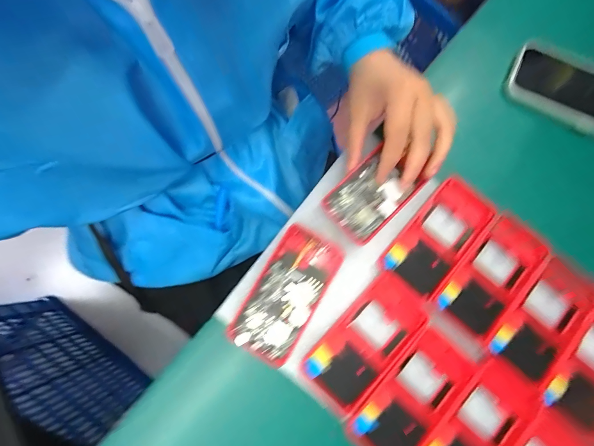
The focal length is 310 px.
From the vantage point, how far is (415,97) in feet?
0.92

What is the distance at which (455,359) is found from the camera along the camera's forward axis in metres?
0.29

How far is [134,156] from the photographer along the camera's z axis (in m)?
0.25

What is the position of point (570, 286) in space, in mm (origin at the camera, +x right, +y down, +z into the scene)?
(278, 64, 320)

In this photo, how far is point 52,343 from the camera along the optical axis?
862mm

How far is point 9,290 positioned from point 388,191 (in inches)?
49.78

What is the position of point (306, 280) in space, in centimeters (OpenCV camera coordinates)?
(0.9, 5.4, 29.9)

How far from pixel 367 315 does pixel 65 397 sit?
818mm

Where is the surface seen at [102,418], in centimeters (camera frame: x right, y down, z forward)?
(-46.2, 46.4, 74.6)

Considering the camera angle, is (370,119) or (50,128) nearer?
(50,128)

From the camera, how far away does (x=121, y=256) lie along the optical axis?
417 mm

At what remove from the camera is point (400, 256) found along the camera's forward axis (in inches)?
12.27

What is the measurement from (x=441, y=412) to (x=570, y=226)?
40.0 centimetres

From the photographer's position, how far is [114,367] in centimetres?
92.5

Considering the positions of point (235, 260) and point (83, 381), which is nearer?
point (235, 260)

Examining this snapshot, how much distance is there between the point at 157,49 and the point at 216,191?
0.21m

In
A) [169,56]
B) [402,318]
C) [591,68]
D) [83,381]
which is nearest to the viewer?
[169,56]

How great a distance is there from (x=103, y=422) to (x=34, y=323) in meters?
0.37

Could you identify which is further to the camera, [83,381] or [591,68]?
[83,381]

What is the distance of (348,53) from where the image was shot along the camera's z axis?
0.33 meters

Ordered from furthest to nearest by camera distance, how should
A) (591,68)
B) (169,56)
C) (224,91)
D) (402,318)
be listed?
(591,68)
(402,318)
(224,91)
(169,56)

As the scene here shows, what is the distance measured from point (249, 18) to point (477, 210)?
10.65 inches

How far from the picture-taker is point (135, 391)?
2.940 feet
